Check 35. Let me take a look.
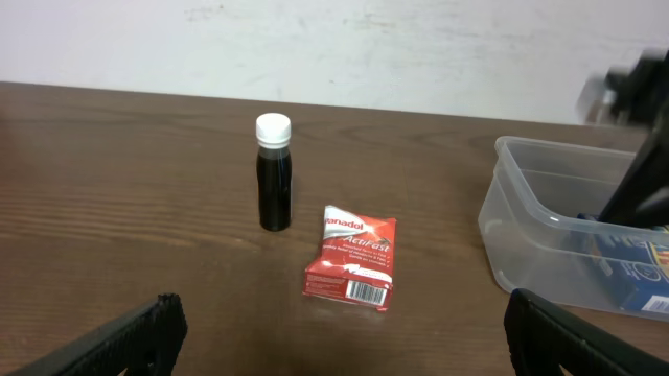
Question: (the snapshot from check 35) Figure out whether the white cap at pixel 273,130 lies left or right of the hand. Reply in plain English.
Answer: The answer is left.

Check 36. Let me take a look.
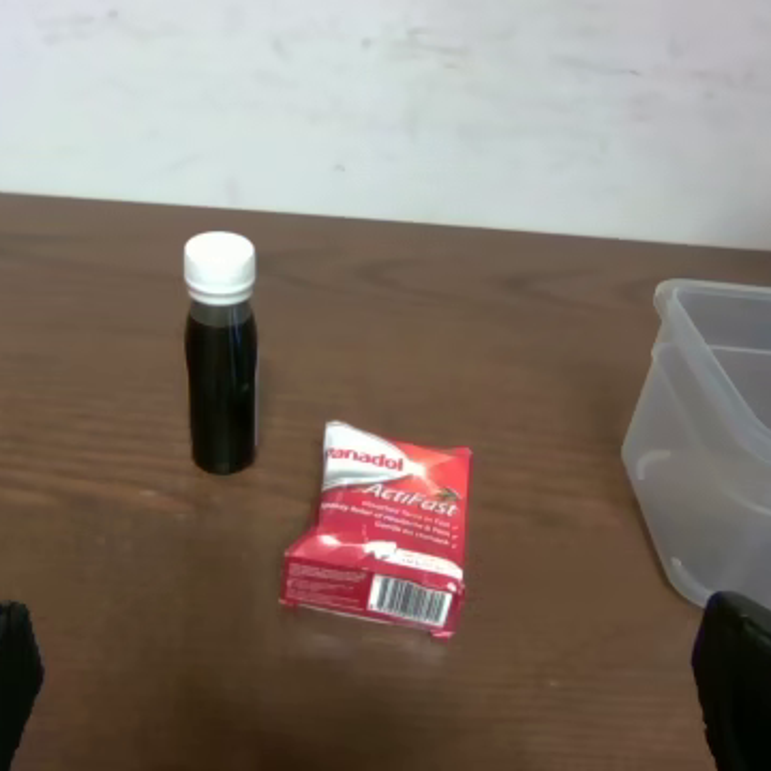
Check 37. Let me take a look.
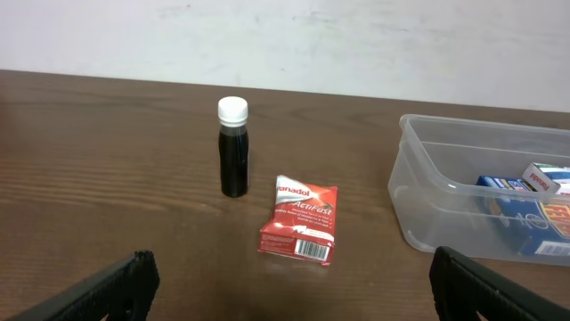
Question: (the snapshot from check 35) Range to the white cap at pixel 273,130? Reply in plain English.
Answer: Somewhere near 287 mm.

